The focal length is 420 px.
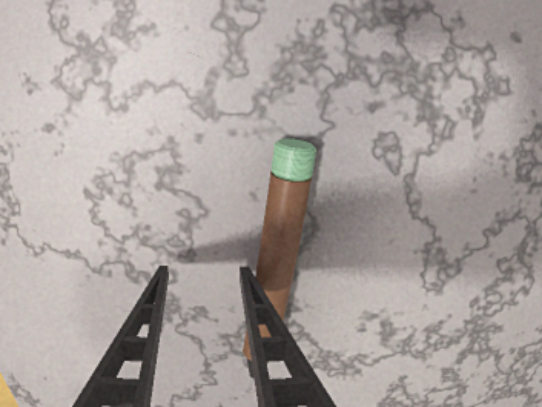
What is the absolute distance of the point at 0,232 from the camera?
165 millimetres

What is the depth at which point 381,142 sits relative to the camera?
0.462 feet

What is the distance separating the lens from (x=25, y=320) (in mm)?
184

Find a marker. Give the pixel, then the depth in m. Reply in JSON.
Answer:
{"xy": [283, 225], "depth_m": 0.139}

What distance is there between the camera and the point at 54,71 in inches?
5.37

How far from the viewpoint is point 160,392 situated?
19.3cm

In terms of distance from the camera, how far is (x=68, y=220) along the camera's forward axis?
0.523 ft

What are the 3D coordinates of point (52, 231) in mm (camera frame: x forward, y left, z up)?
(162, 93, -13)

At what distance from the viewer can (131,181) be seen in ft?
0.50

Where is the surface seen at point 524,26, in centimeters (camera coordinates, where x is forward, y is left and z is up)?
(12.2, -9.2, 6.0)

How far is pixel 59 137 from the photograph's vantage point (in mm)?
146
